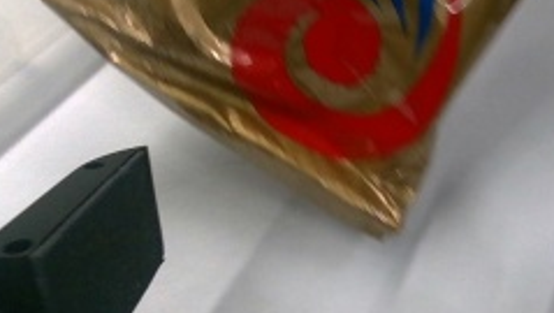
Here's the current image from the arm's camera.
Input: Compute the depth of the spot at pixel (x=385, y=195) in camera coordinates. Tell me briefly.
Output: From the viewpoint of this photo, the spot at pixel (x=385, y=195) is 0.114 metres away.
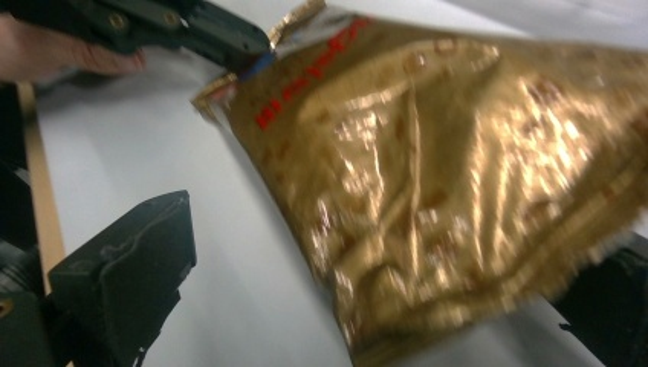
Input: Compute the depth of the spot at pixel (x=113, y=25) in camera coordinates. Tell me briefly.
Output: From the viewpoint of this photo, the spot at pixel (x=113, y=25) is 0.150 metres away.
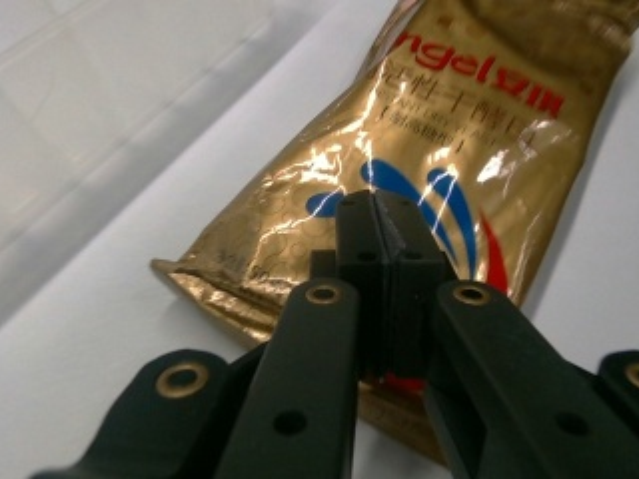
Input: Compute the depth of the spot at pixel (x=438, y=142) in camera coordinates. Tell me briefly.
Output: From the viewpoint of this photo, the spot at pixel (x=438, y=142) is 0.127 metres away.
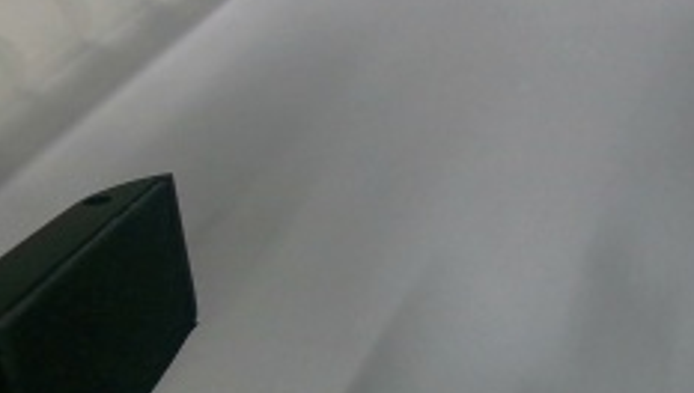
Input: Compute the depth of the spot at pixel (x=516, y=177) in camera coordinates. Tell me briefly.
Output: From the viewpoint of this photo, the spot at pixel (x=516, y=177) is 0.164 metres away.
